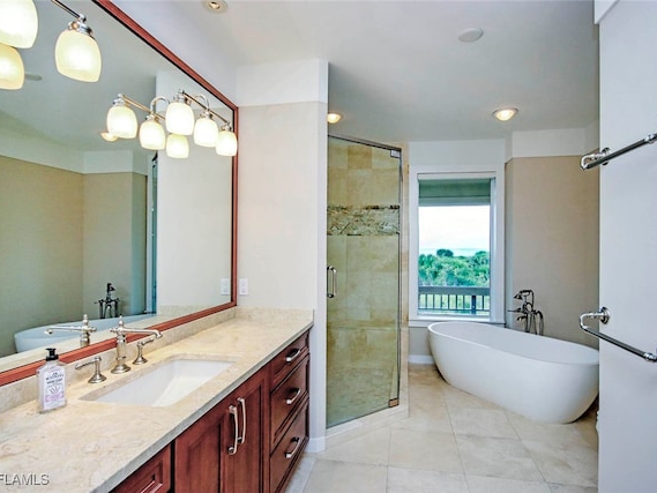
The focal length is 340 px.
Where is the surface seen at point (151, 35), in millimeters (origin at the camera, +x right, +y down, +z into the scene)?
(-861, -1033, 1706)

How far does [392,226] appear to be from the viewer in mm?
3453

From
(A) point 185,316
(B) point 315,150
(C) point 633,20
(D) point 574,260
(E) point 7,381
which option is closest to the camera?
(E) point 7,381

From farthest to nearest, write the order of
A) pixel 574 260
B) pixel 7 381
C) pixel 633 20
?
pixel 574 260
pixel 633 20
pixel 7 381

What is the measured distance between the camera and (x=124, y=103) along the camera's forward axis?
1516 mm

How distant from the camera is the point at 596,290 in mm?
3326

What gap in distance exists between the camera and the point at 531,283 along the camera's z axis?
3.62 meters

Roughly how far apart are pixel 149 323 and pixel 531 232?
3.65 m

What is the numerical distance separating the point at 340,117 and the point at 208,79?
1469 mm

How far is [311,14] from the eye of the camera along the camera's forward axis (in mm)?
1870

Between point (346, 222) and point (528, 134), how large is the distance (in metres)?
2.20

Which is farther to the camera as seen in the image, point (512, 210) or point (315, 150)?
point (512, 210)

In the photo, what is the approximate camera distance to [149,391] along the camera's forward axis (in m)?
1.43

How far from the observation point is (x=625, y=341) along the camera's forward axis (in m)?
1.28

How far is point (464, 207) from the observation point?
13.8 ft

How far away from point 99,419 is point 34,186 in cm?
79

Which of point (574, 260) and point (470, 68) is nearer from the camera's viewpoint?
point (470, 68)

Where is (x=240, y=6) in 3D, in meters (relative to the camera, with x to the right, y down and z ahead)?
(-0.46, -1.27, 1.83)

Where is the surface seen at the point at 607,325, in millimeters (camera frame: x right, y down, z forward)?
(1159, 325, 1389)

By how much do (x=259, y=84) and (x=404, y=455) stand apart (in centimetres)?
272

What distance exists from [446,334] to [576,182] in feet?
6.87

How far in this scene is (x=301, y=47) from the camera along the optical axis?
2186mm
